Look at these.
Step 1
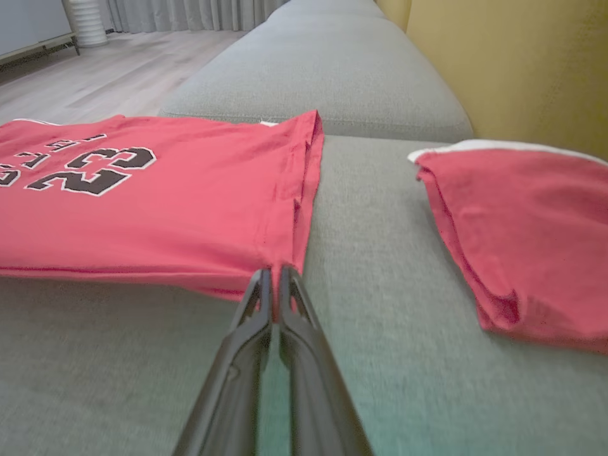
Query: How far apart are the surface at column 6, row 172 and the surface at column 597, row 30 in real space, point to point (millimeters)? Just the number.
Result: 616
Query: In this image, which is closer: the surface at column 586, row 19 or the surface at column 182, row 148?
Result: surface at column 182, row 148
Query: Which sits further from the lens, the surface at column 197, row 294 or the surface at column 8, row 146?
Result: surface at column 8, row 146
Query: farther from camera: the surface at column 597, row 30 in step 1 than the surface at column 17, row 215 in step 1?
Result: yes
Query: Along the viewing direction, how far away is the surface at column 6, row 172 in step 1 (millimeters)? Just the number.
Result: 224
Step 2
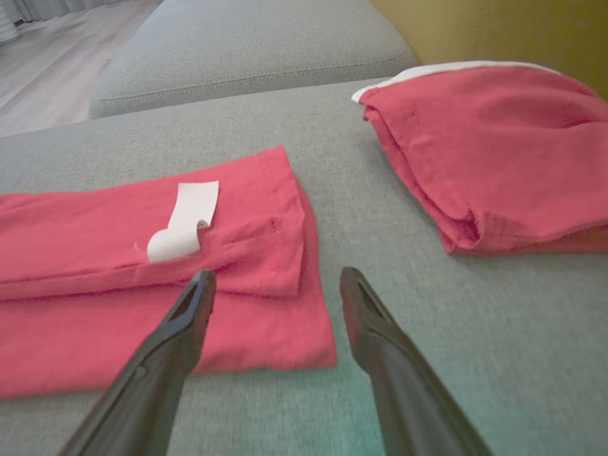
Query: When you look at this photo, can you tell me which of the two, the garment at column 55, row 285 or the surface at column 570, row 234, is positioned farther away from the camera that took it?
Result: surface at column 570, row 234
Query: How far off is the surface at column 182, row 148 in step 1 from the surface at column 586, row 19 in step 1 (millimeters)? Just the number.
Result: 475
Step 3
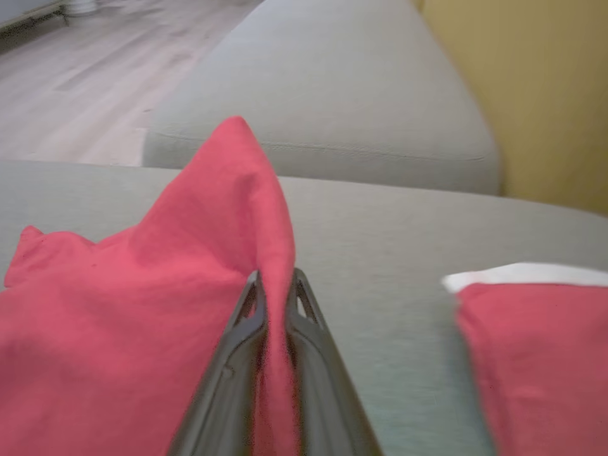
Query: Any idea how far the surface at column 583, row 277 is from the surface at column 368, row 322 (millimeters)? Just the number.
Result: 119
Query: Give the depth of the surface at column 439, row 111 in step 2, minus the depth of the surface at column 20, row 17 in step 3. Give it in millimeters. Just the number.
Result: -1644
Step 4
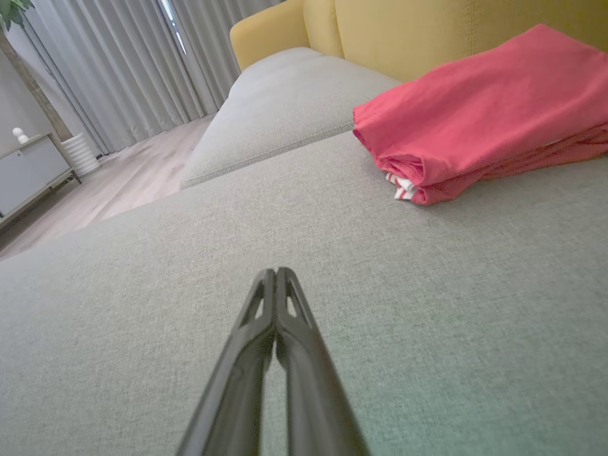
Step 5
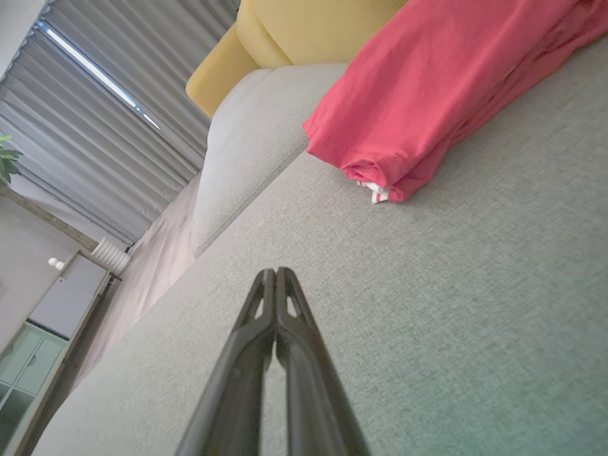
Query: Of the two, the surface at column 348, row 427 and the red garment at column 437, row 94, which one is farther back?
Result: red garment at column 437, row 94
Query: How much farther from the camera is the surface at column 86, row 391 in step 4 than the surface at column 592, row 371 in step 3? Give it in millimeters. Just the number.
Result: 40
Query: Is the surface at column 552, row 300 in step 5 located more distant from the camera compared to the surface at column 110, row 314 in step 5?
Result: no
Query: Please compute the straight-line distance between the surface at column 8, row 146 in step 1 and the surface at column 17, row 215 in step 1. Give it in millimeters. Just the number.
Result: 144
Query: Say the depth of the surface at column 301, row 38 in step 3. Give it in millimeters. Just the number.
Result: 685
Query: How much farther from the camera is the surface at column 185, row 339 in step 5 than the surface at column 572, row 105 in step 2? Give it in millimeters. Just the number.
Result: 95
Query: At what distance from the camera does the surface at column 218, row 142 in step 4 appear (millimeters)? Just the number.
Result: 707
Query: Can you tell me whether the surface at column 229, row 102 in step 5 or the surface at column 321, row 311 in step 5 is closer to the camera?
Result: surface at column 321, row 311 in step 5
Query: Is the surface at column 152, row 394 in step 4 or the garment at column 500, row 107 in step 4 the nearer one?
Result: surface at column 152, row 394 in step 4
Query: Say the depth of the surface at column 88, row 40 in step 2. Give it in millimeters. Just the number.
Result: 2002
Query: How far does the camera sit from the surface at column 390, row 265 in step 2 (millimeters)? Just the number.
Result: 166
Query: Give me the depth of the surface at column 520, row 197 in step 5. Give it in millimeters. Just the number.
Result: 168
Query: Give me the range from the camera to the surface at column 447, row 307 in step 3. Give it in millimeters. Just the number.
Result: 209
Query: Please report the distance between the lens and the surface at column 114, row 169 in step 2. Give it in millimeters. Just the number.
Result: 234
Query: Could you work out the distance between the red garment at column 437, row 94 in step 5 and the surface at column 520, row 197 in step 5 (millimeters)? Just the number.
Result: 86
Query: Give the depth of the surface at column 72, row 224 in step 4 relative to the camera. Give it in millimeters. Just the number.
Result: 1787
